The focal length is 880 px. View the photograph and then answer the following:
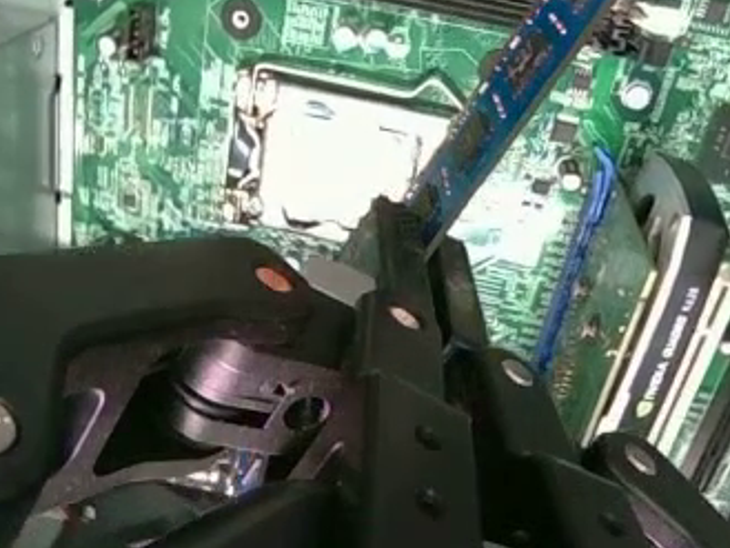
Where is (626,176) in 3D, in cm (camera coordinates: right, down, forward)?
(7.5, -2.8, 25.6)

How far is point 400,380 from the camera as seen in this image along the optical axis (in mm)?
105

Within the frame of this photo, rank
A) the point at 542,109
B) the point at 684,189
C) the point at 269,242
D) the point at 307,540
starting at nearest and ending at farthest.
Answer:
the point at 307,540
the point at 684,189
the point at 542,109
the point at 269,242

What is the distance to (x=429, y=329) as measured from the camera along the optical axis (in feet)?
0.432

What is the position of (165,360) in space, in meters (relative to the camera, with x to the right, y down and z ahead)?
(-0.025, 0.011, 0.110)

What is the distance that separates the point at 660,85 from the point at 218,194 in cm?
13.5

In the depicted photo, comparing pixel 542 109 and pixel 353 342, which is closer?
pixel 353 342

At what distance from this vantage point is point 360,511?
0.080 meters

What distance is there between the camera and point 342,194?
0.268m

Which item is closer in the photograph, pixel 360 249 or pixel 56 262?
pixel 56 262

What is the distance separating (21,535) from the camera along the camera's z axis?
0.078m

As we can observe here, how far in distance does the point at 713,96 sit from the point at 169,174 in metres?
0.162

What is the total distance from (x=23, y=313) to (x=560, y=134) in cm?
19.7

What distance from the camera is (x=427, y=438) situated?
0.097 metres

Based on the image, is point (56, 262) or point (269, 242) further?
point (269, 242)

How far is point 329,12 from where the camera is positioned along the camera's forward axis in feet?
0.821

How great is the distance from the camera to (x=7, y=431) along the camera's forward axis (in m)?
0.073

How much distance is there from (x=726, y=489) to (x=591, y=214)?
4.84 inches

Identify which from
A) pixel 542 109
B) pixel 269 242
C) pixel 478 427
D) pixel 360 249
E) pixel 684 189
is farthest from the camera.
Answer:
pixel 269 242

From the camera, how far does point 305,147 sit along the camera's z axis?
0.263 metres

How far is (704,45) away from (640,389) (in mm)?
98

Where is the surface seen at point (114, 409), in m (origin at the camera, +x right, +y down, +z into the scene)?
(-0.029, 0.016, 0.101)

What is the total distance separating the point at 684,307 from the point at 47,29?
197mm
